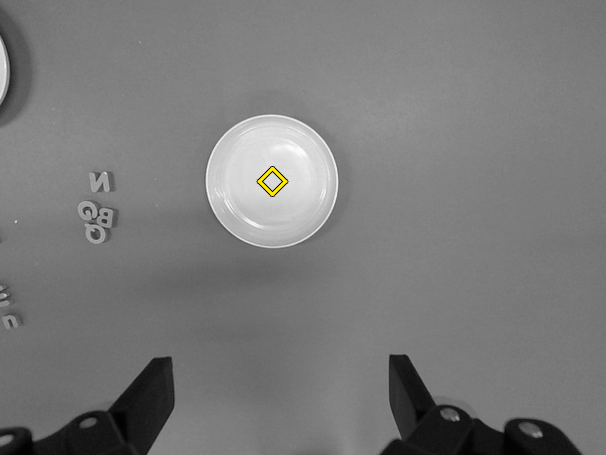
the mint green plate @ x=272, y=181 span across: 19.9 cm
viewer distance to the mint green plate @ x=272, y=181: 56.8 cm
